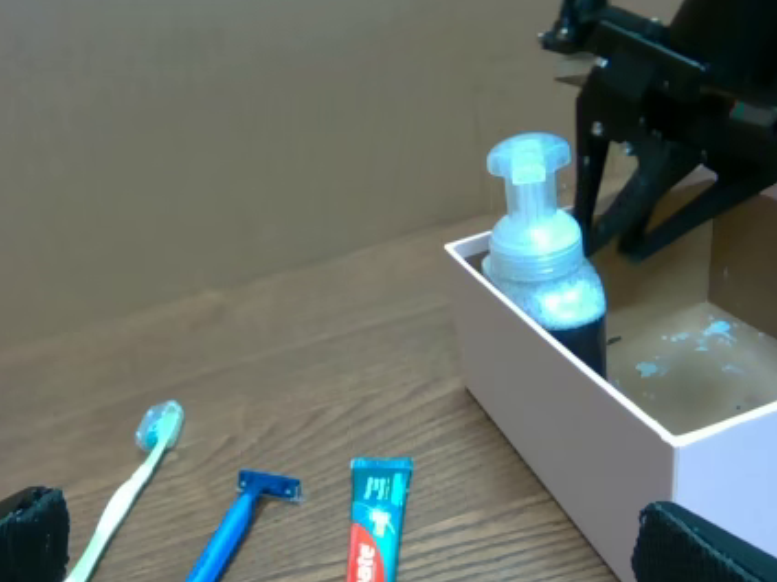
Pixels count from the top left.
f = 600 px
Input: When the teal toothpaste tube at pixel (x=381, y=476) is spotted after the bottle at pixel (x=537, y=267) during a straight side-to-side glance across the photo, toward which side, right or left, is the glance moving?
Output: Left
Input: Shifting the gripper to the camera's right: is that moving closer to the bottle at pixel (x=537, y=267)?
Output: Yes
Input: Putting the toothbrush at pixel (x=157, y=432) into the spot the teal toothpaste tube at pixel (x=381, y=476) currently occupies means moving it which way in the image, right or left?
Output: Right
Input: Viewed upside down, would the toothbrush at pixel (x=157, y=432) look lower in the photo than the bottle at pixel (x=537, y=267)?
Output: No
Input: If the arm jogs its gripper a bit to the left in the camera image, does that move it away from or toward the toothbrush at pixel (x=157, y=432)?
Output: Toward
